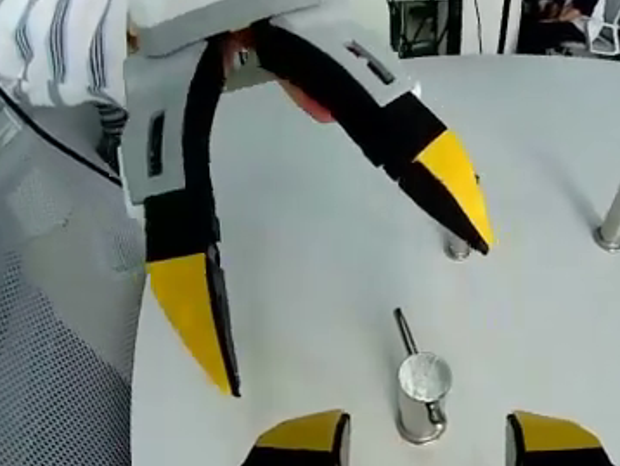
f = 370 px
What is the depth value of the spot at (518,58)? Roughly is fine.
The spot at (518,58) sits about 50 cm away.

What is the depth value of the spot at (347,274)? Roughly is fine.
The spot at (347,274) sits about 24 cm away.

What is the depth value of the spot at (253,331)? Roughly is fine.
The spot at (253,331) sits about 23 cm away.

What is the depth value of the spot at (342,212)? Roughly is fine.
The spot at (342,212) sits about 29 cm away.

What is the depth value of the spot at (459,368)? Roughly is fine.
The spot at (459,368) sits about 18 cm away.

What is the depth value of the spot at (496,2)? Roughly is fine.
The spot at (496,2) sits about 151 cm away.

